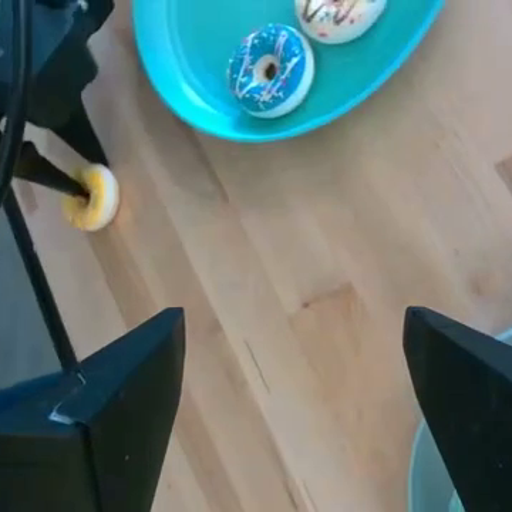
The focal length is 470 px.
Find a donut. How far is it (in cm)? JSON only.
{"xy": [270, 64], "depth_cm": 25.0}
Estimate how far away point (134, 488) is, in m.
0.07
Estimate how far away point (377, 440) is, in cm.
24.1
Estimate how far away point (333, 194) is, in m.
0.25
